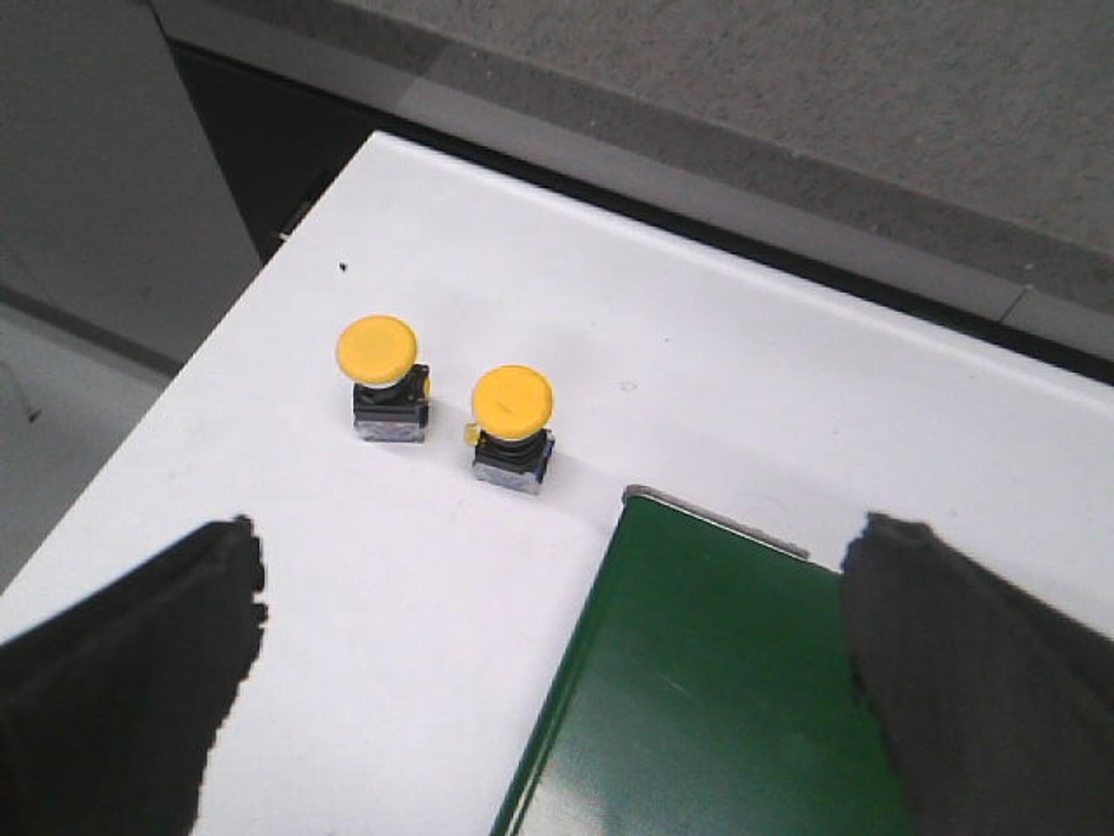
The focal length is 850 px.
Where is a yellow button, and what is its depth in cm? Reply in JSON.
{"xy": [512, 396], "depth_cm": 38.9}
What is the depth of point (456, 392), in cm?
47.4
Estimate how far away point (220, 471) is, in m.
0.445
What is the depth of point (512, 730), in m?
0.385
